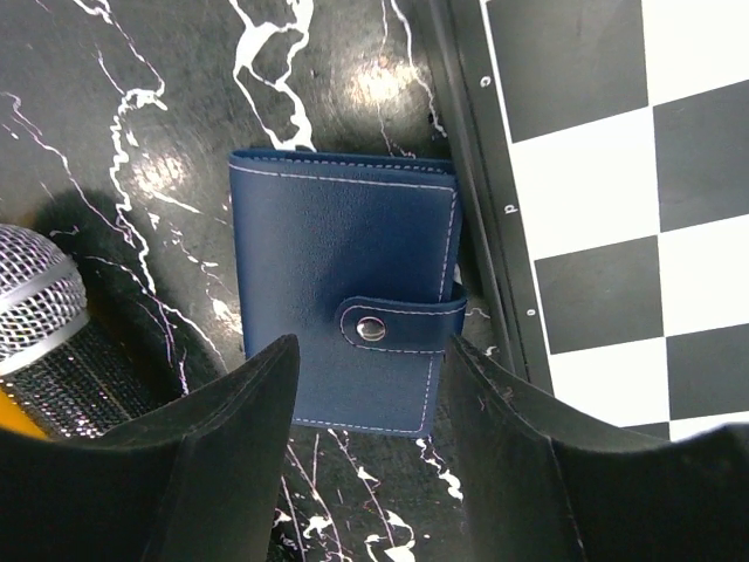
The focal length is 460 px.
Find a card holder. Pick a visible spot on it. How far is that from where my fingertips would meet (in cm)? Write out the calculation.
Where the fingertips would meet: at (370, 346), depth: about 14.9 cm
Card holder: at (346, 239), depth: about 14.2 cm
Ahead = object depth - fingertip depth = 14.2 - 14.9 = -0.7 cm
Right of the fingertips: about -0.7 cm
Down from the fingertips: about -3.4 cm
Total distance = sqrt(ahead^2 + right^2 + down^2) = sqrt((-0.7)^2 + (-0.7)^2 + (-3.4)^2) = 3.5 cm
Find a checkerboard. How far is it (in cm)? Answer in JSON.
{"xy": [623, 94], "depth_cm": 11.6}
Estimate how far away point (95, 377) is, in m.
0.170
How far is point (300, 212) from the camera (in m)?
0.141
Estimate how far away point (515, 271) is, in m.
0.142
